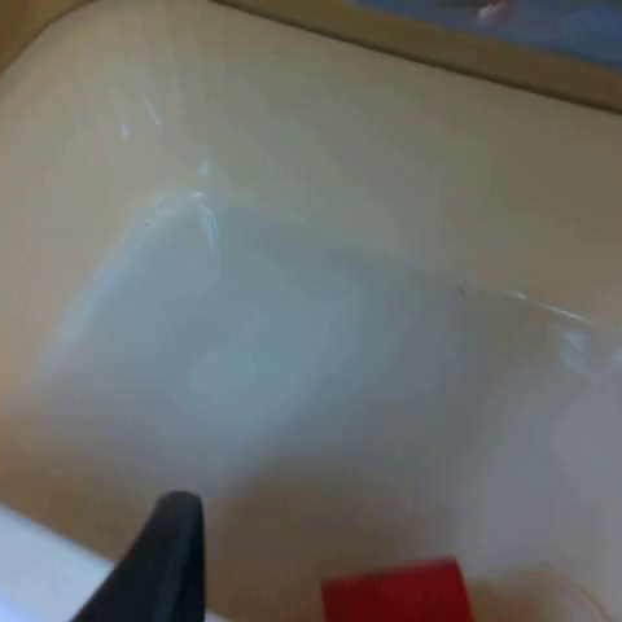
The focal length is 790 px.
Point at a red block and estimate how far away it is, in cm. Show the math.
Position in the image: (397, 594)
Edge pixels: (322, 590), (465, 590)
Size in pixels = 465 - 322 = 143 px
Physical size ≈ 5.7 cm
Depth = focal length · physical size / size in pixels = 790 · 5.7 / 143 = 31.5 cm
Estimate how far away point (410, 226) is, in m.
0.40
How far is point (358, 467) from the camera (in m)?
0.36
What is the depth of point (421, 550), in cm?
34.3
